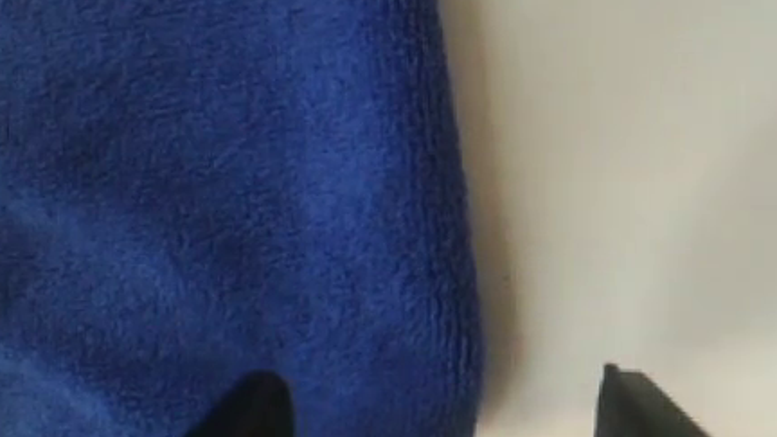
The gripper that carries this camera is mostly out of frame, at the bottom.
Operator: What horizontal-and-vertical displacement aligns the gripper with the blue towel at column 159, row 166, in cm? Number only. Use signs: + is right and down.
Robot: -5, -3
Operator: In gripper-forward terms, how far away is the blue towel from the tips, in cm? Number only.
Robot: 3
